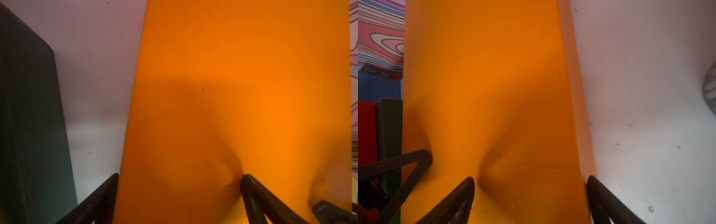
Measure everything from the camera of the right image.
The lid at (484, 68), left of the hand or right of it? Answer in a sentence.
In this image, the lid at (484, 68) sits on the gripper's left.

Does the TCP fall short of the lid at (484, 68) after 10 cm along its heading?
No.

